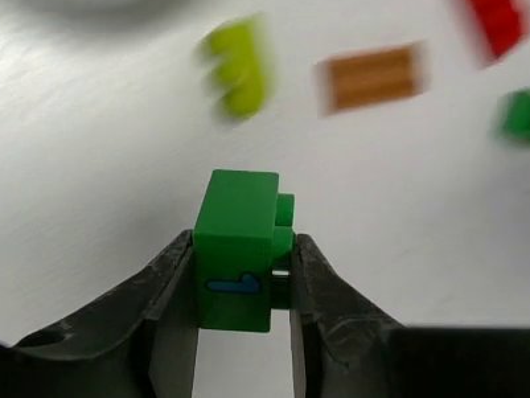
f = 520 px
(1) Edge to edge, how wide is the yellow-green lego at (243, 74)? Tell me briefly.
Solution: Something like 2.6 cm.
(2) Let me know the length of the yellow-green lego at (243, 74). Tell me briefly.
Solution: Roughly 4.6 cm.
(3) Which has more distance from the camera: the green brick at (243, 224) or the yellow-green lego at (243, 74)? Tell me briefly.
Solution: The more distant is the yellow-green lego.
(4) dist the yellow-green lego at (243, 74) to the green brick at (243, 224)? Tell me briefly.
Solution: My estimate is 14.6 cm.
